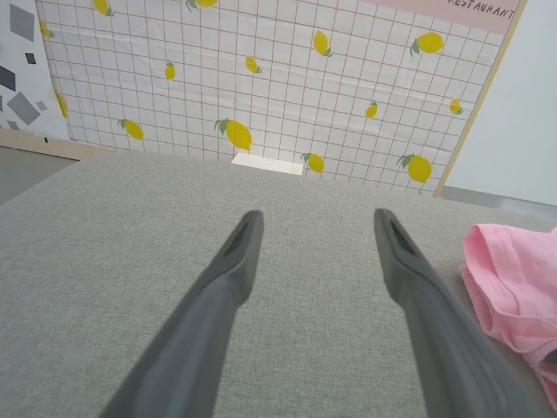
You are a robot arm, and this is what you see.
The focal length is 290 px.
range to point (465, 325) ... 6 centimetres
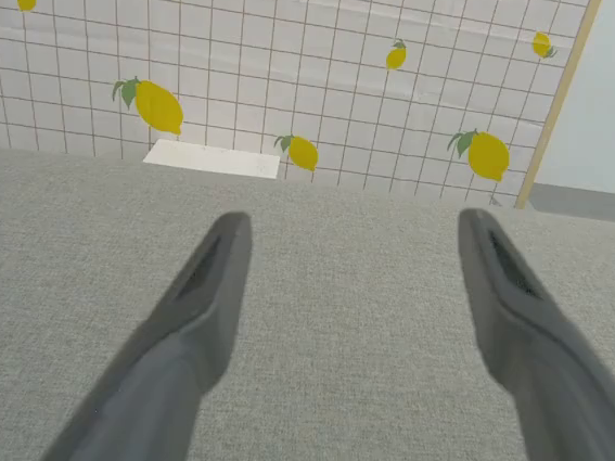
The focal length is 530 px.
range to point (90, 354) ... 26 centimetres
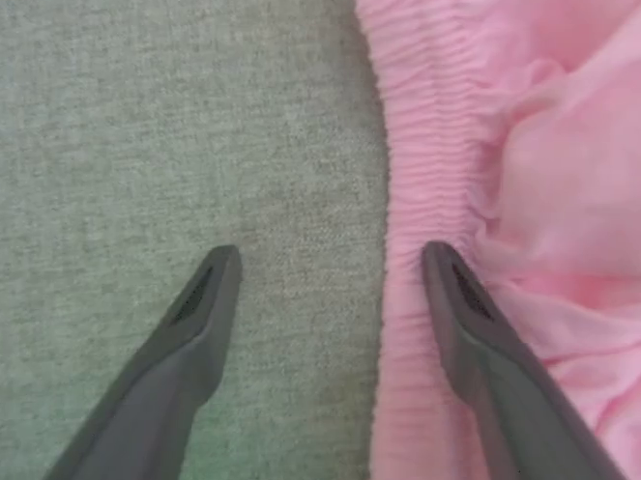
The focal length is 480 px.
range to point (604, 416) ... 10 centimetres
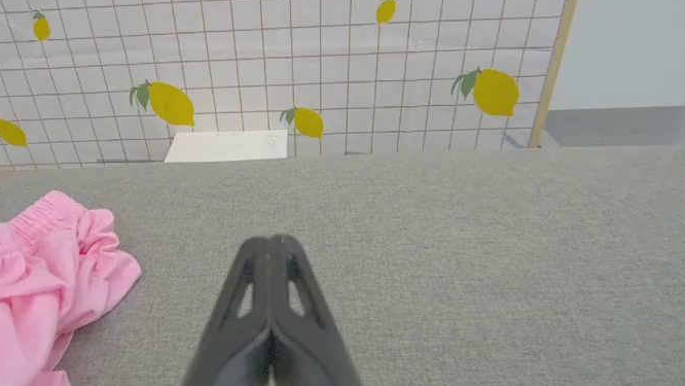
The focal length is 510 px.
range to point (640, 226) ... 37 centimetres
